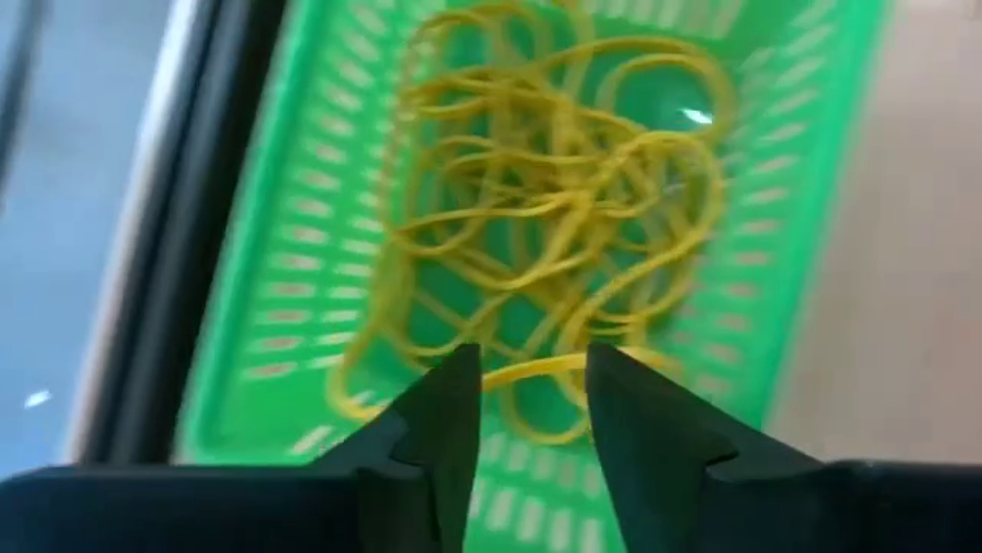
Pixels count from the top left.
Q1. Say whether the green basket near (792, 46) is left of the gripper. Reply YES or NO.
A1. NO

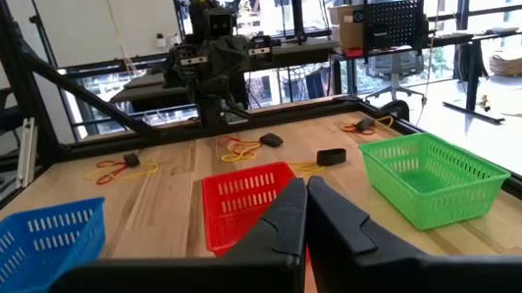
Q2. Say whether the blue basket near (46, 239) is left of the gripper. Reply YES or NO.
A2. YES

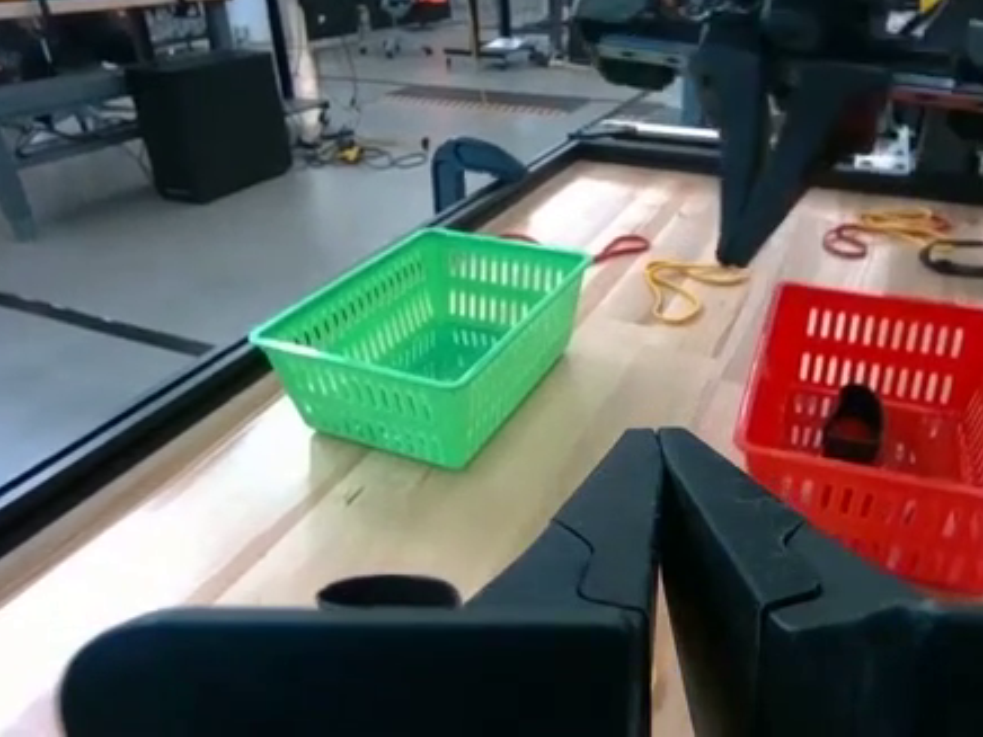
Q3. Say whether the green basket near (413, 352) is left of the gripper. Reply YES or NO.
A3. YES

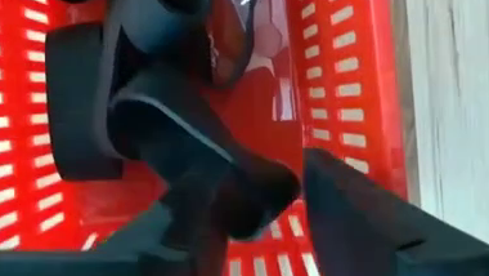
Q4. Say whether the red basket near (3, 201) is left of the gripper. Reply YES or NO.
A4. YES

